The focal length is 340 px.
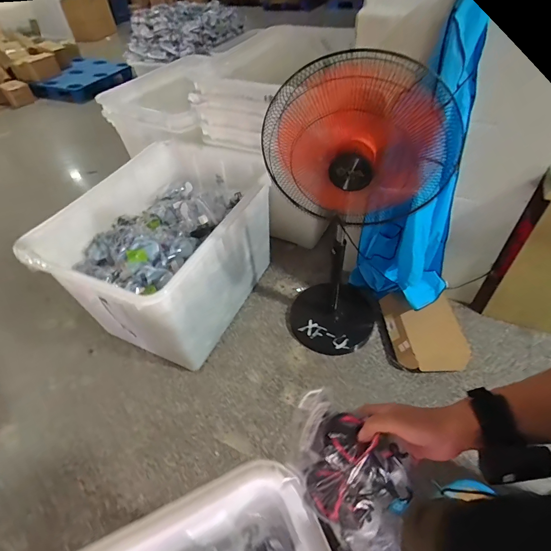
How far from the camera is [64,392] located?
1.614 meters

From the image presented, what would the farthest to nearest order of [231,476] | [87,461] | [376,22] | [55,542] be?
[87,461] → [55,542] → [376,22] → [231,476]

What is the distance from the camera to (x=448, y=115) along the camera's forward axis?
81.0 cm

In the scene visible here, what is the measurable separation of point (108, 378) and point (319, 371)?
102.3 cm

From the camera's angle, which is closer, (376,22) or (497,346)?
(376,22)

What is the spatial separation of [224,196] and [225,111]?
0.392 metres

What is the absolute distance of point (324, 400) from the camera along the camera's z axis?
1.745ft

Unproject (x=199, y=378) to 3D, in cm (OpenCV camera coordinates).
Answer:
(-36.1, 49.0, 162.7)

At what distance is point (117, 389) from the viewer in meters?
1.613

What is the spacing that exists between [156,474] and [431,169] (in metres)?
1.468

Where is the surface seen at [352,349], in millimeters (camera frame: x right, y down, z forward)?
(389, 377, 1732)

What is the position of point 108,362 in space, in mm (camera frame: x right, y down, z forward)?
(-845, 438, 1725)

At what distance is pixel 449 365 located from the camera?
5.405ft

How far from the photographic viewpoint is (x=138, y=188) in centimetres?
188.8

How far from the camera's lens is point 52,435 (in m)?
1.469

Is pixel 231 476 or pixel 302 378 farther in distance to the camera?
pixel 302 378

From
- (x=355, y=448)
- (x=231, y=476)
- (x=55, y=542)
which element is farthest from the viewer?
(x=55, y=542)

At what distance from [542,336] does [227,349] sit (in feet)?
5.292

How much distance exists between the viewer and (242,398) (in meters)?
1.544

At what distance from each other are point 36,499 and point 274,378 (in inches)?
41.17

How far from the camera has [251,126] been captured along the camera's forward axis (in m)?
1.548

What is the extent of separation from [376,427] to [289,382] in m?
1.194

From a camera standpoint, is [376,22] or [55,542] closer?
[376,22]
